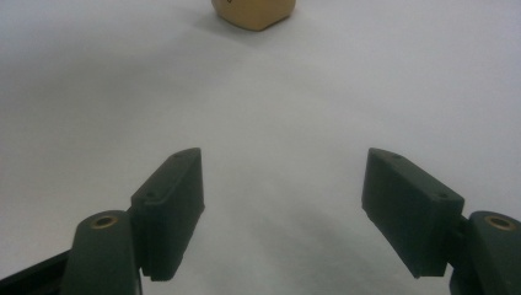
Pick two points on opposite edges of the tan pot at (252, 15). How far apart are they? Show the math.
True span ≈ 6.7 cm
Edges: (219, 15), (289, 15)
Span in pixels = 289 − 219 = 70 px
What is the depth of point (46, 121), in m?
0.192
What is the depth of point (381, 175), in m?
0.087
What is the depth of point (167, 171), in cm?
7.9
